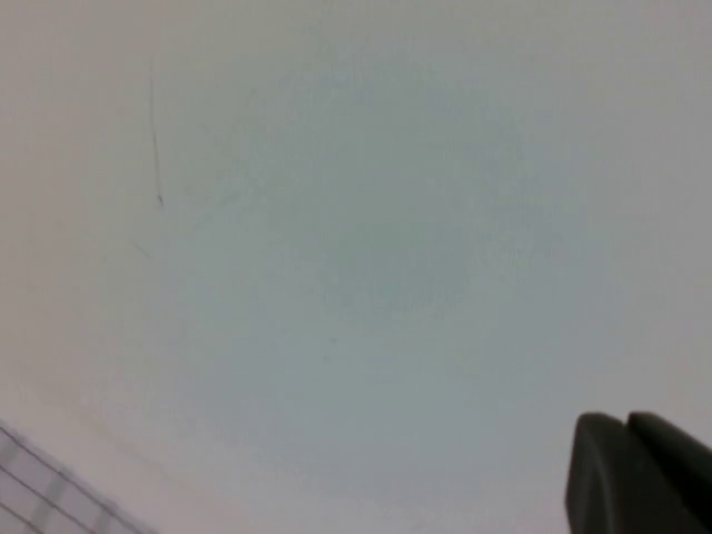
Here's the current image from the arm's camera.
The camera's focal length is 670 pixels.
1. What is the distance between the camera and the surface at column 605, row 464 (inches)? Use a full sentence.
From where the picture was taken, the surface at column 605, row 464 is about 3.7 inches away.
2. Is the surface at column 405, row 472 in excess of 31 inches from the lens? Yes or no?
no
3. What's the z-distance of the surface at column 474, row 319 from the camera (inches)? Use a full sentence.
The image puts the surface at column 474, row 319 at a depth of 17.3 inches.
